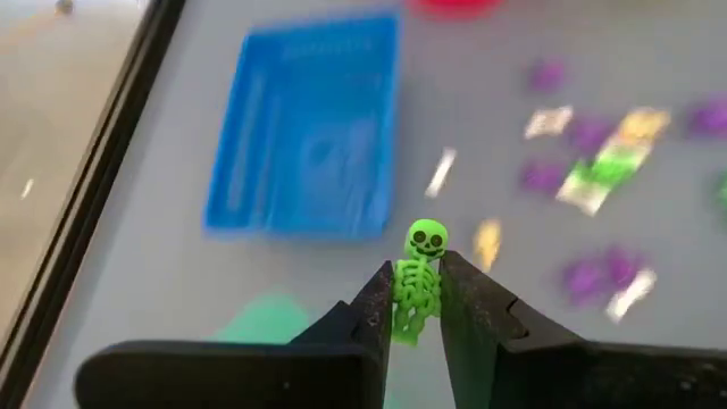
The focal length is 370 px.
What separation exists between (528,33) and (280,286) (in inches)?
10.28

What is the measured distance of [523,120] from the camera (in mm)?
253

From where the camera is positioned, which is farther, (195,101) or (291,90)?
(195,101)

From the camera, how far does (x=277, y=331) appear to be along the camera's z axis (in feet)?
0.664

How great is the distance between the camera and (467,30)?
0.949 feet

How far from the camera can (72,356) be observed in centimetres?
27.3

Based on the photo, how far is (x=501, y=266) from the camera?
8.82 inches

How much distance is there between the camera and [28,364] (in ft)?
0.898

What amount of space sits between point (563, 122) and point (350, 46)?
0.156 m

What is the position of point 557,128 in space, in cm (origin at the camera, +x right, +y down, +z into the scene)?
(12.7, -5.3, 24.4)

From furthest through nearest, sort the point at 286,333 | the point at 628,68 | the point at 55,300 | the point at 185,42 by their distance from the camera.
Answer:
the point at 185,42 > the point at 55,300 > the point at 628,68 > the point at 286,333

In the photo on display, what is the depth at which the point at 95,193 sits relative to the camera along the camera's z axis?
1.032ft

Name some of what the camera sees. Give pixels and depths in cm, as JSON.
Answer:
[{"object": "green skeleton", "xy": [419, 276], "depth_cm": 10.1}]

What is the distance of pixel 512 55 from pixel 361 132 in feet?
0.413

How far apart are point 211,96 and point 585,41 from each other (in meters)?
0.305

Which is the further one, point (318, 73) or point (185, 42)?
point (185, 42)

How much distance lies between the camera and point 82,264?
300 millimetres

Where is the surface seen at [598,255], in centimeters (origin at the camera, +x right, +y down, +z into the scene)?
(13.5, 2.7, 21.3)
